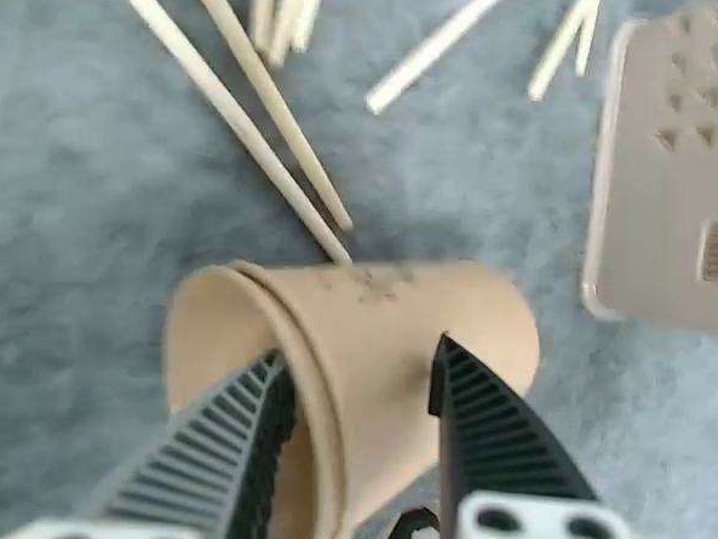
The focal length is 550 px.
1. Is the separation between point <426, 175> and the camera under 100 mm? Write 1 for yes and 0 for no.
0
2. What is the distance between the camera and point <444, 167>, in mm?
About 220 mm.
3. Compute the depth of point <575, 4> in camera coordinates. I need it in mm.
About 234 mm.
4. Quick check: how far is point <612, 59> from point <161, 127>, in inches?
About 7.7 in.
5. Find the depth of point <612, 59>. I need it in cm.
About 24.7 cm.
